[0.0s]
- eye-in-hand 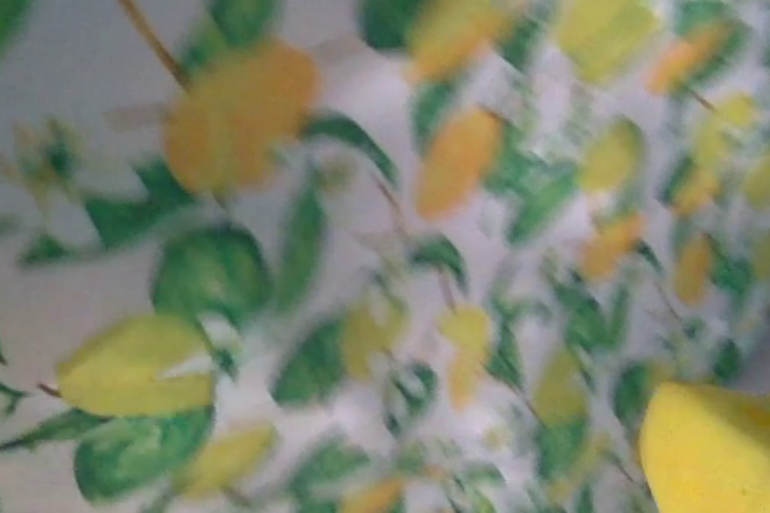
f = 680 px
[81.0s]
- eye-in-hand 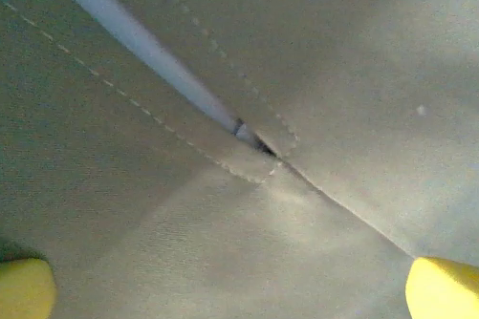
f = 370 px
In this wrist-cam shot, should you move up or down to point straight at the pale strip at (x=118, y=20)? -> up
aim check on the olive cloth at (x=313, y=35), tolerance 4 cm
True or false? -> false
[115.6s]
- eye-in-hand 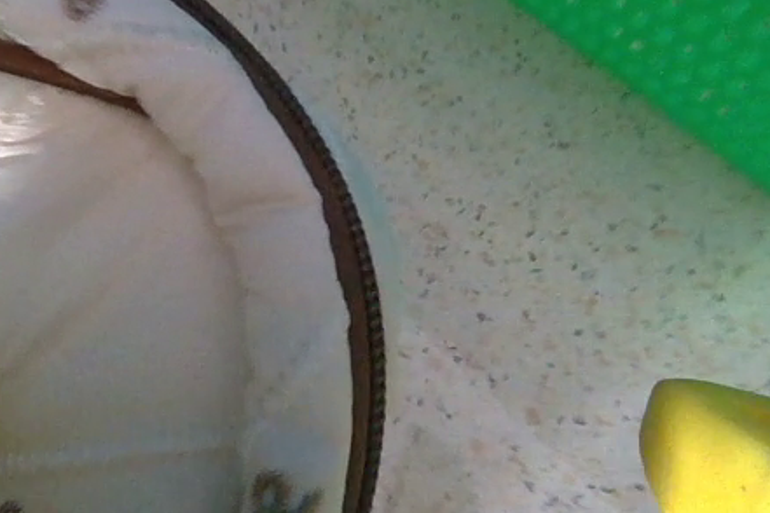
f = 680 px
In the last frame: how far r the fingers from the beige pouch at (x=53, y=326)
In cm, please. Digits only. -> 3.6
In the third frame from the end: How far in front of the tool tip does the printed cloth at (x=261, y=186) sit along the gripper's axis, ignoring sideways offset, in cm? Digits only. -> 2.8
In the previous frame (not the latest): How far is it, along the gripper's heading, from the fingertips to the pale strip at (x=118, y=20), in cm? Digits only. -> 1.0
